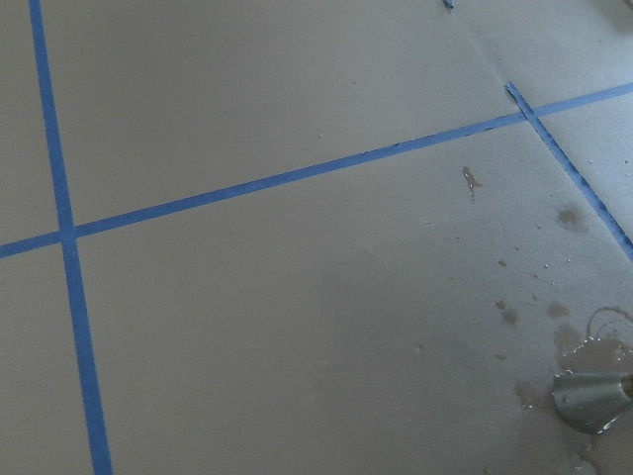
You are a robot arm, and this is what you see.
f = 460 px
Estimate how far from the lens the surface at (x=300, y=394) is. 29.3 cm
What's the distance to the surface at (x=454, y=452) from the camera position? 28.4 cm
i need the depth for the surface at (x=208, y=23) 44.4 cm
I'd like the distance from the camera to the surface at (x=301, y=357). 30.4 cm
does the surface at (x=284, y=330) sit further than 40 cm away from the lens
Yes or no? no
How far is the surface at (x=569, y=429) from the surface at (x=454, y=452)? 7.9 cm
